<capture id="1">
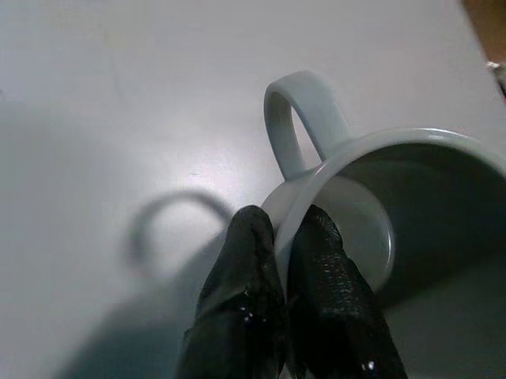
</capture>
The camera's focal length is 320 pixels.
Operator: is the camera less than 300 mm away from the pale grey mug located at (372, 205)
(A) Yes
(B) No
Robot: (A) Yes
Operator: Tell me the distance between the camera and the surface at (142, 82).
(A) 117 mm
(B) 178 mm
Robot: (B) 178 mm
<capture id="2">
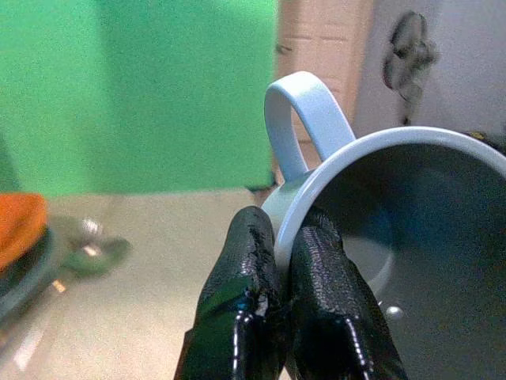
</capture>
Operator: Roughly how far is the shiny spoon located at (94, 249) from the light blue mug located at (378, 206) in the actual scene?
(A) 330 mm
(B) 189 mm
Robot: (A) 330 mm
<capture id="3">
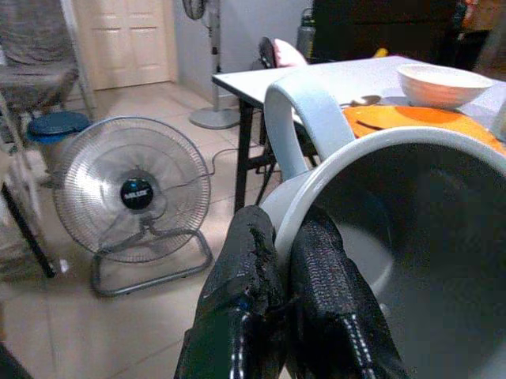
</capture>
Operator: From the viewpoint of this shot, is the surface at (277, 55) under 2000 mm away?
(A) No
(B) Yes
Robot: (B) Yes
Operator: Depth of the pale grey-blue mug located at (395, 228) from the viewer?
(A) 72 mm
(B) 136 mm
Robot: (B) 136 mm
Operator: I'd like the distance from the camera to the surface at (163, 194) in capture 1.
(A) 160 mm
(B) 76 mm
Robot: (A) 160 mm
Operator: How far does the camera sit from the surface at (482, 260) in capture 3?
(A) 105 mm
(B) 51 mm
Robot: (A) 105 mm
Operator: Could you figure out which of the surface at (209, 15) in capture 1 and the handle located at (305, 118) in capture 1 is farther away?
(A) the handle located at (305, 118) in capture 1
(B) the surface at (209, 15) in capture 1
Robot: (B) the surface at (209, 15) in capture 1
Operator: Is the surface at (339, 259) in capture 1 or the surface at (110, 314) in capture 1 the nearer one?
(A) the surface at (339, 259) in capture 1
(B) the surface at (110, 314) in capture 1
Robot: (A) the surface at (339, 259) in capture 1
